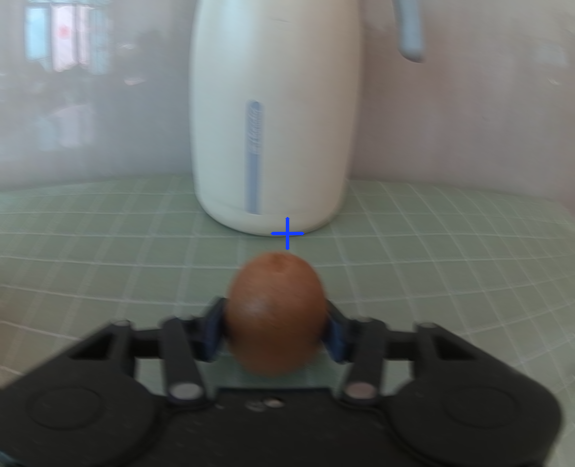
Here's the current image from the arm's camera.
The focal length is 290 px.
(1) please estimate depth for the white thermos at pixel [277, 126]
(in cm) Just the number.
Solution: 17.2
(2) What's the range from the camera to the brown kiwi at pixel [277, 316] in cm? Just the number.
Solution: 9.7
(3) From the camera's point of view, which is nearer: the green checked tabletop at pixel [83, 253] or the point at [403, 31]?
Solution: point at [403, 31]
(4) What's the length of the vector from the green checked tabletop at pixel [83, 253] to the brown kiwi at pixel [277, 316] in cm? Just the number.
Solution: 18.1
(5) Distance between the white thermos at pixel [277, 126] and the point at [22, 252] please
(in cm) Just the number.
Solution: 23.7
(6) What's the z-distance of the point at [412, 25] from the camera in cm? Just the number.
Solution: 15.1
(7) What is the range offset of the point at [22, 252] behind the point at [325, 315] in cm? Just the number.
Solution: 7.0
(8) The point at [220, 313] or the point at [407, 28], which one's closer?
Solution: point at [220, 313]
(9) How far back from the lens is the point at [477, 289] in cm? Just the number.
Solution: 19.0
